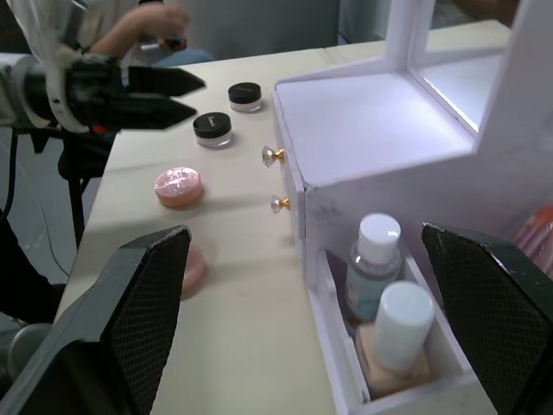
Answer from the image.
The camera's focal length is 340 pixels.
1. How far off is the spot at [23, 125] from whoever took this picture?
It's about 314mm away.
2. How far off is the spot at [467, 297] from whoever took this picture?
It's about 80mm away.
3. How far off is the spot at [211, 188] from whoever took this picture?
It's about 412mm away.
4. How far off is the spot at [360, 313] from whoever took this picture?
It's about 230mm away.
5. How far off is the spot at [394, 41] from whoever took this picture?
It's about 323mm away.
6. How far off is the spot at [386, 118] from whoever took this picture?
It's about 273mm away.
